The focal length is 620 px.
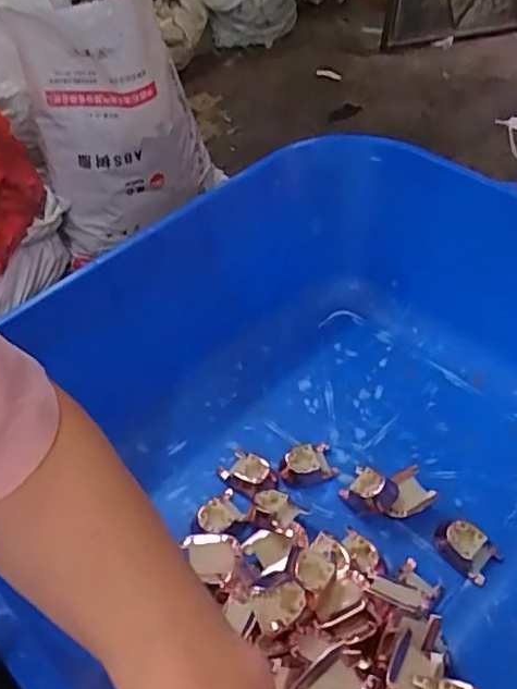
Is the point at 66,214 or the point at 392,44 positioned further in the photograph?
the point at 392,44

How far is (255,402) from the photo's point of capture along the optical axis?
2.223 ft

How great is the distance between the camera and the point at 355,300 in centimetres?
75.7

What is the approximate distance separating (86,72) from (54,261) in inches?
15.70

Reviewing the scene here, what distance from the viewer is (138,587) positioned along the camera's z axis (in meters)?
0.240

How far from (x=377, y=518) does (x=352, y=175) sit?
38.7 cm

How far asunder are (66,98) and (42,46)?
0.323 feet

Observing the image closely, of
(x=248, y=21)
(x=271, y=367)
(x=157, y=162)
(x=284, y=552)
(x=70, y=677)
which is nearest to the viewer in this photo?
(x=70, y=677)

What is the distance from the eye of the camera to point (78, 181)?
1292 millimetres

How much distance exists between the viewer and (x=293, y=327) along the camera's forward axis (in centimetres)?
73.9

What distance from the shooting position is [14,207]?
121.8 centimetres

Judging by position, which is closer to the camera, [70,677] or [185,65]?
[70,677]

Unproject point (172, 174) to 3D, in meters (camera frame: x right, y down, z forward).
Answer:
(-0.187, -0.369, 1.358)

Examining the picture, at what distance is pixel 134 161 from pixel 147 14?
28.6 cm

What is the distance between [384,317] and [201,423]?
9.82 inches

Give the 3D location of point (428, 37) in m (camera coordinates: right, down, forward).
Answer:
(0.642, -1.160, 2.384)

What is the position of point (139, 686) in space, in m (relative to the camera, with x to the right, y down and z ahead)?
(-0.042, 0.120, 0.216)

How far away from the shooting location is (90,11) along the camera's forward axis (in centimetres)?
115.1

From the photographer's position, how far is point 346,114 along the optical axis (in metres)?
2.043

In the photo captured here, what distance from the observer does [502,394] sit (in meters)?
0.669

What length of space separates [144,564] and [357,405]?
0.444 meters

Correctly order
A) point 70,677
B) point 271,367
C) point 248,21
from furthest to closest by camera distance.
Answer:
point 248,21, point 271,367, point 70,677

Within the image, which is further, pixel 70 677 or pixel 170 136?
pixel 170 136
